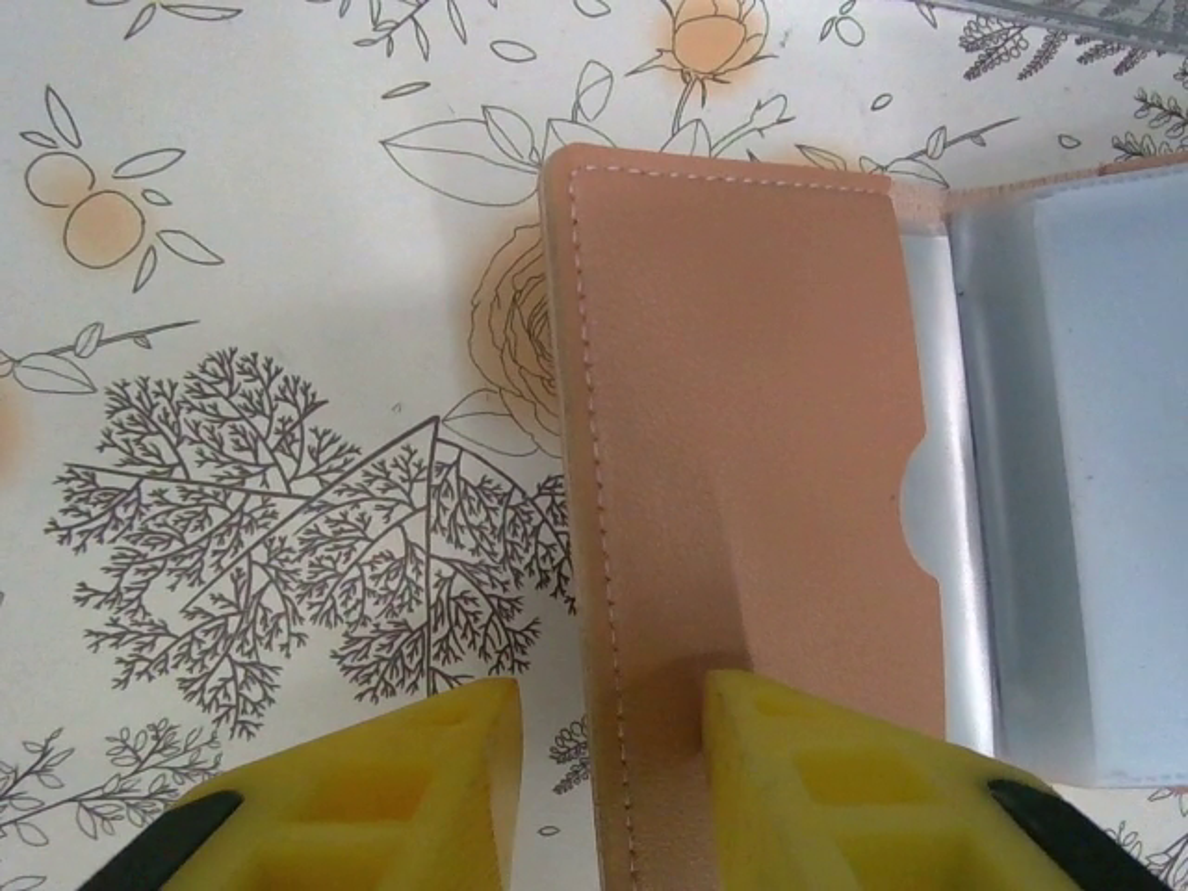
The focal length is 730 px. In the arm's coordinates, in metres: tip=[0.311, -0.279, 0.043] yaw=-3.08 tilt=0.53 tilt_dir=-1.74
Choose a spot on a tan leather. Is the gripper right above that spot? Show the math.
Tan leather: pixel (739, 375)
Where the gripper would land: (614, 710)
Offset right in the picture: about 0.019 m
Offset up in the picture: about 0.045 m
Picture right, in the arm's axes = (cos(yaw), sin(yaw)) = (cos(-3.08), sin(-3.08)) = (-0.998, -0.062)
Picture up, in the arm's axes = (-sin(yaw), cos(yaw)) = (0.062, -0.998)
Move = offset right * picture right + offset up * picture up = 0.019 * (-0.998, -0.062) + 0.045 * (0.062, -0.998) = (-0.016, -0.046) m
Target = tip + move = (0.311, -0.279) + (-0.016, -0.046) = (0.295, -0.325) m
Length of the move = sqrt((-0.016)^2 + (-0.046)^2) = 0.049 m
Lined up (within 0.02 m)? 0.049 >= 0.02, so no
